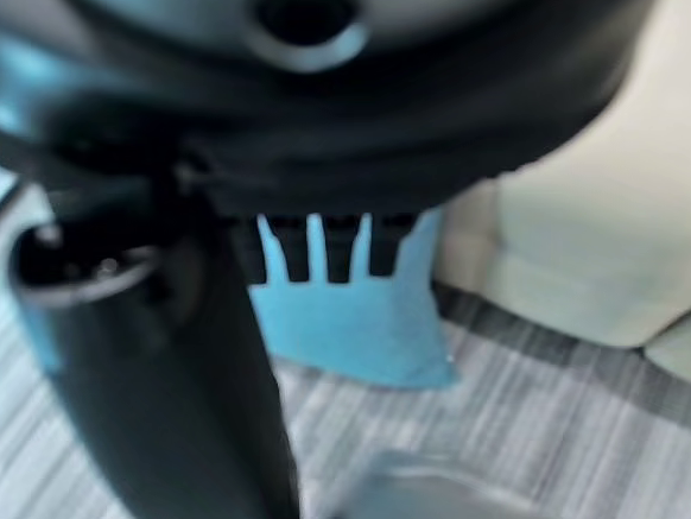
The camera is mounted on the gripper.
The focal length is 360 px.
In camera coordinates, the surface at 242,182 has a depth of 65 mm.
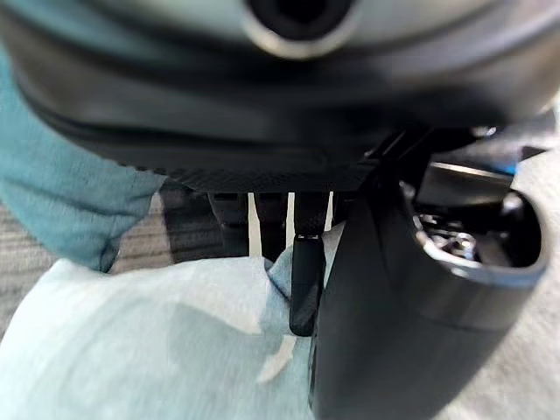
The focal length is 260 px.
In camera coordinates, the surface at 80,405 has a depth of 121 mm.
